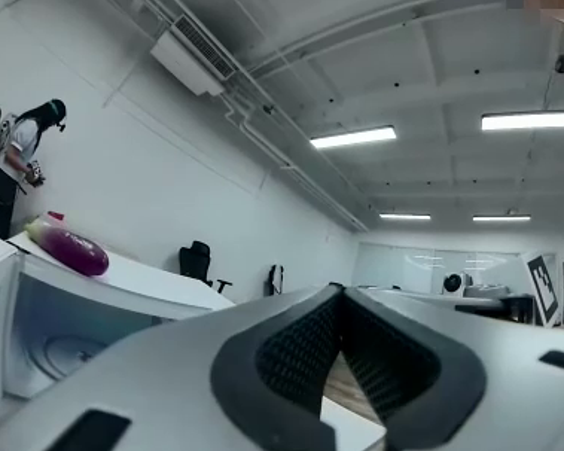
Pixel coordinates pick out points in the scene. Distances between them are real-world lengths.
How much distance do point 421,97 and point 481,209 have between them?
4258 millimetres

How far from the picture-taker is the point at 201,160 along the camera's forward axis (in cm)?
338.3

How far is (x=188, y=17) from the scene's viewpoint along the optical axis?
182.4 cm

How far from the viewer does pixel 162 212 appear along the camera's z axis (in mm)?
3079

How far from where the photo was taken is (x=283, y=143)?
13.381ft

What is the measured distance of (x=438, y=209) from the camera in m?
5.251

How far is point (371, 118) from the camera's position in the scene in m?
3.265

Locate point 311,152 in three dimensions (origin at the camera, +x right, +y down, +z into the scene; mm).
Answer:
(600, -1553, 4599)

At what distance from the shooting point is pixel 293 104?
3.630m

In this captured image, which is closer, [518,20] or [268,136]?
[518,20]

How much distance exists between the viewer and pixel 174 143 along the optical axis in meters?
3.058

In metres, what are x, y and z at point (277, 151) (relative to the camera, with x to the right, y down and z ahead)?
(-0.103, -1.206, 3.578)

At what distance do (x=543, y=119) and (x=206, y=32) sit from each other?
371.9 cm

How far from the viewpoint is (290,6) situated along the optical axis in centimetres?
175.7

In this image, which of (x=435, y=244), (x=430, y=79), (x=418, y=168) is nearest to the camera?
(x=430, y=79)

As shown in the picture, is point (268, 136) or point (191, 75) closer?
point (191, 75)

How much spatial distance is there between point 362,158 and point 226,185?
2.897 meters

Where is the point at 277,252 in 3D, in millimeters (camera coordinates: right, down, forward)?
(-96, 543, 4665)

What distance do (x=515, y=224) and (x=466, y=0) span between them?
18.419 feet

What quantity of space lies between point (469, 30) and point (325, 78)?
203.9 cm

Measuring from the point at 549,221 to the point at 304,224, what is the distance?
6.391 meters

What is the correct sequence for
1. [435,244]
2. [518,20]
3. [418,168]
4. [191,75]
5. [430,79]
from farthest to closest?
1. [435,244]
2. [418,168]
3. [191,75]
4. [430,79]
5. [518,20]

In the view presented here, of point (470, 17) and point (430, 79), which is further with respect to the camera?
point (430, 79)
